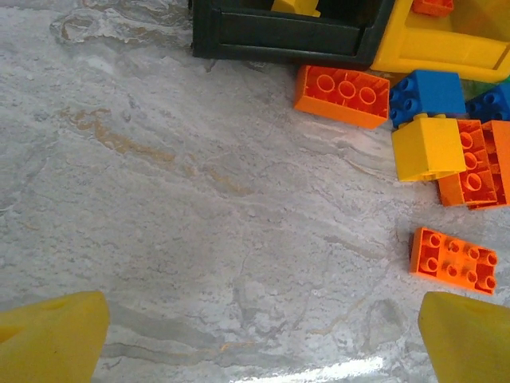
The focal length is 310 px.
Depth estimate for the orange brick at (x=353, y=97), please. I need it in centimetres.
21.9 cm.
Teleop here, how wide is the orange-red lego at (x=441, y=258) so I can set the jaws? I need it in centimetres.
3.2 cm.
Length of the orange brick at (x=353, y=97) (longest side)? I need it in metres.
0.067 m.
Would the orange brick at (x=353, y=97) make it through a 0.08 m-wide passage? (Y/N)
Y.
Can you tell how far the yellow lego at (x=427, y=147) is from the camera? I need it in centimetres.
20.9 cm.
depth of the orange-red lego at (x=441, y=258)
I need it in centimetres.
21.0 cm.
